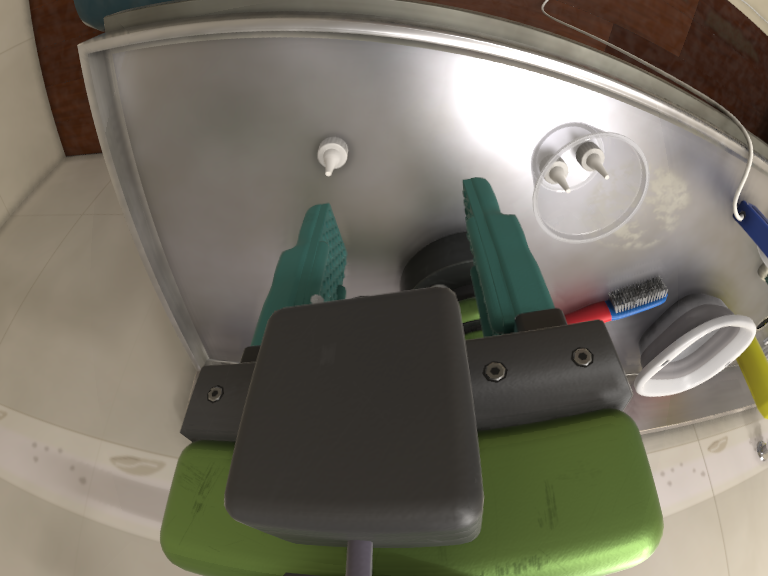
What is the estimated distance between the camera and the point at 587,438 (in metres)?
0.05

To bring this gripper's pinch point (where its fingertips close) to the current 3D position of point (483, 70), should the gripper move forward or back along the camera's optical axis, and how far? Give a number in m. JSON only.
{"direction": "forward", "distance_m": 0.107}

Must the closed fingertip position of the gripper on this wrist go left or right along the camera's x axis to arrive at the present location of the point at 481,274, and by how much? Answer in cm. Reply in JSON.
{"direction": "right", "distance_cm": 2.0}

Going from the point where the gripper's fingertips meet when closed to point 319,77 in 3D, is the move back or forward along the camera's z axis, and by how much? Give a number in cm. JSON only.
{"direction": "forward", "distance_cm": 11.2}

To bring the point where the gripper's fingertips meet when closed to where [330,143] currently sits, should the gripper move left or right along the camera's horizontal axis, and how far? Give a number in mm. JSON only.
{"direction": "left", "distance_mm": 53}

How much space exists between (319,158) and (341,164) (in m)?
0.02

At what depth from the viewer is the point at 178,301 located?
47.1cm

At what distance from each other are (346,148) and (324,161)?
0.03m

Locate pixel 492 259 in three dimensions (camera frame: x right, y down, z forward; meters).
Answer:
(0.031, -0.008, 0.105)

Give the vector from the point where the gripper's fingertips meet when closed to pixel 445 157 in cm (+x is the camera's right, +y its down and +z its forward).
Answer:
(4.9, -9.0, 17.1)

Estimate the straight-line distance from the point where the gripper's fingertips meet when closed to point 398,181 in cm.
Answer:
20.4

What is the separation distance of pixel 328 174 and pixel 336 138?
43 millimetres

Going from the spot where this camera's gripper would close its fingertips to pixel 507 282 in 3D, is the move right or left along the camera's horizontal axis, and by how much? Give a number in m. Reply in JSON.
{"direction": "right", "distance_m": 0.026}

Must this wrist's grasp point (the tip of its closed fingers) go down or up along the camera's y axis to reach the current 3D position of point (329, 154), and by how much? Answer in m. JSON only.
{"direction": "up", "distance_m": 0.083}

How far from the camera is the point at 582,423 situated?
0.06m

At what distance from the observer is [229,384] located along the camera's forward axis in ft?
0.26

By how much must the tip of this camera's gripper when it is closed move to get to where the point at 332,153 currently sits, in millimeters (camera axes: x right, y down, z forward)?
(-51, -84, 145)

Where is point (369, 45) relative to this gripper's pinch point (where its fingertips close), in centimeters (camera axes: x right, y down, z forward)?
(-1.8, -15.9, 9.3)

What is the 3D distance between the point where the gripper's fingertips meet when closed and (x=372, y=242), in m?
0.25

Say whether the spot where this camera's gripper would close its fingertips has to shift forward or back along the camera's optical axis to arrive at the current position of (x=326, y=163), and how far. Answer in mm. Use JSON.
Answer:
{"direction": "forward", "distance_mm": 142}
